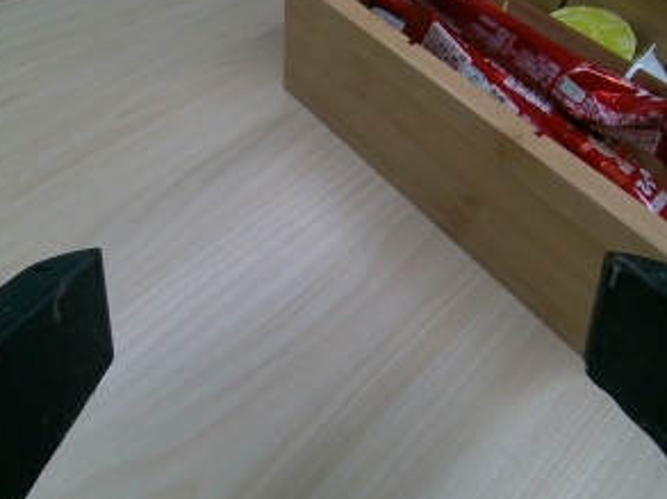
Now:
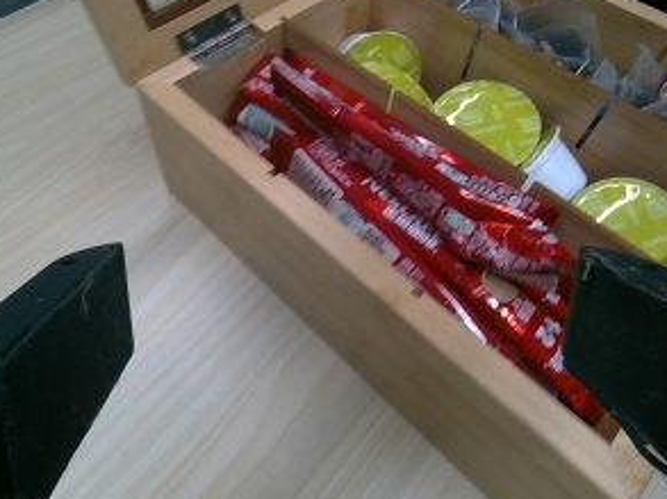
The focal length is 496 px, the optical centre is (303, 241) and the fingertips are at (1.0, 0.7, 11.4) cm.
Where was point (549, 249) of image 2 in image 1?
[656, 105]
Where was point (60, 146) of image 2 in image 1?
[188, 48]
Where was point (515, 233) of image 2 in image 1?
[623, 99]
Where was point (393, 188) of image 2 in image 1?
[512, 64]
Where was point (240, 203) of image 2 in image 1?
[372, 75]
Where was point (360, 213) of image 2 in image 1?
[486, 76]
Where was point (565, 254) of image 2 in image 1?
out of view
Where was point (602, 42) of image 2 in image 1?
out of view
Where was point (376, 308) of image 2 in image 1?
[500, 148]
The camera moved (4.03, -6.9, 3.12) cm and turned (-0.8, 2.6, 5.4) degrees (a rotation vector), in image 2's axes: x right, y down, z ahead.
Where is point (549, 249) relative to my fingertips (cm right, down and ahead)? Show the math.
In image 1: (656, 105)
Lens distortion: small
Corrected for the turn = (656, 105) rotated by (0.8, -2.6, -5.4) degrees = (610, 71)
Disparity in y = 71 - 249 = -178 px
Pixels from centre = 71 - 241 = -170 px
Depth = (focal length * move down - pixels from centre * move ahead) / disparity = (496 * (-6.9) - (-170) * 3.12) / (-178) = (-3422.4 - (-530.4)) / (-178) = -2892 / (-178) = 16.2 cm
Right of the camera = (x - centre x) * depth / focal length = (549 - 303) * 16.2 / 496 = 8.0 cm
Down from the camera = (y - centre y) * depth / focal length = (249 - 241) * 16.2 / 496 = 0.3 cm
Offset = (right, down, depth) - fingertips = (8.0, 0.3, 16.2) - (1.0, 0.7, 11.4) = (7.0, -0.4, 4.8) cm
Between the fingers? no
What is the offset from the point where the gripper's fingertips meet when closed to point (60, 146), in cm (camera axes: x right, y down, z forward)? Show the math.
In image 1: (188, 48)
Lens distortion: small
Corrected for the turn = (188, 48) rotated by (0.8, -2.6, -5.4) degrees = (145, 50)
Disparity in y = 50 - 146 = -96 px
Pixels from centre = 50 - 241 = -191 px
Depth = (focal length * move down - pixels from centre * move ahead) / disparity = (496 * (-6.9) - (-191) * 3.12) / (-96) = (-3422.4 - (-595.92)) / (-96) = -2826.48 / (-96) = 29.4 cm
Right of the camera = (x - centre x) * depth / focal length = (60 - 303) * 29.4 / 496 = -14.4 cm
Down from the camera = (y - centre y) * depth / focal length = (146 - 241) * 29.4 / 496 = -5.6 cm
Offset = (right, down, depth) - fingertips = (-14.4, -5.6, 29.4) - (1.0, 0.7, 11.4) = (-15.4, -6.3, 18.0) cm
Between the fingers? no
